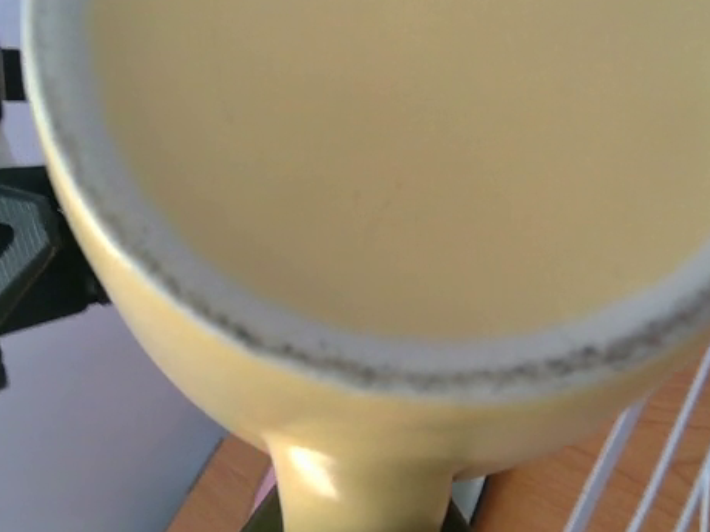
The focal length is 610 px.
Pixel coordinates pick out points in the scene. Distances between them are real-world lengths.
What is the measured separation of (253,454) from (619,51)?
2.227 ft

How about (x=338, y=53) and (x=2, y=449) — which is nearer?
(x=338, y=53)

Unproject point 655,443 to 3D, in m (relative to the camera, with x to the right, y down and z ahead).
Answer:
(0.191, 0.113, 0.377)

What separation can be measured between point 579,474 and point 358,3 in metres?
0.403

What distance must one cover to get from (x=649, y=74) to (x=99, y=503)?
83.6 cm

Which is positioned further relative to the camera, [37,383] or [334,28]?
[37,383]

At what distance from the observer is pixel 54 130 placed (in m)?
0.062

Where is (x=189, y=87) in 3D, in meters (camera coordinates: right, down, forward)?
(-0.017, -0.019, 0.063)

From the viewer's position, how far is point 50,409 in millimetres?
708

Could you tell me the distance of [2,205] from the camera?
0.643 ft

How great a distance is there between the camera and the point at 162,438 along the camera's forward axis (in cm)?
78.2

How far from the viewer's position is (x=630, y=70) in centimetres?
6.4

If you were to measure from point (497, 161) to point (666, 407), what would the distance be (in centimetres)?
39.0

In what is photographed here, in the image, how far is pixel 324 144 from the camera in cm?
6.2

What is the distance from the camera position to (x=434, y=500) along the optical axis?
0.063 meters

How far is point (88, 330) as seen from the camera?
0.721 meters

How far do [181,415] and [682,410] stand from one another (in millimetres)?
613

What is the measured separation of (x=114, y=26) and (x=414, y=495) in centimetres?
5.9

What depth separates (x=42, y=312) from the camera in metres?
0.256

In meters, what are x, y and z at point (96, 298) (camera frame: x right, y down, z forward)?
(-0.118, 0.015, 0.275)
